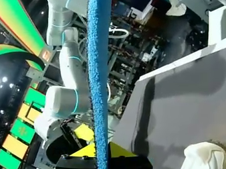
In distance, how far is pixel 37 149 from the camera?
536.0 cm

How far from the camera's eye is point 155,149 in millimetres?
437

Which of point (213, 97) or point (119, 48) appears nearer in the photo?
point (213, 97)

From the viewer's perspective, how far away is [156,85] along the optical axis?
2.275 feet

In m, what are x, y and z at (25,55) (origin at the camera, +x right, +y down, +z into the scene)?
(-3.781, -1.321, 5.189)

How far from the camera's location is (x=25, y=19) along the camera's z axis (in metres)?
4.247

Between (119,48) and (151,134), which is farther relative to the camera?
(119,48)

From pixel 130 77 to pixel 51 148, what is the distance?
2.516 meters

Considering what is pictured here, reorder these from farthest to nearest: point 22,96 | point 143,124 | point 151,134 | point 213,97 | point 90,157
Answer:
point 22,96 > point 143,124 > point 151,134 > point 213,97 > point 90,157

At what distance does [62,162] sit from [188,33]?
2.420 metres

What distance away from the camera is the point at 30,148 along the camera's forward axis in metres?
5.312

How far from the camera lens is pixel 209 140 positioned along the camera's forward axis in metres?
0.254

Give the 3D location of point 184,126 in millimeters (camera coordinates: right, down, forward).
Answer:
(213, 120, 362)

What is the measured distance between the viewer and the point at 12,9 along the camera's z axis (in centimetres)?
339.9

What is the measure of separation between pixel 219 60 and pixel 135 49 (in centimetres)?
247.9

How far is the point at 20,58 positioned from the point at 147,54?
5.158m

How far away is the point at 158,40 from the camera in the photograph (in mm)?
2814
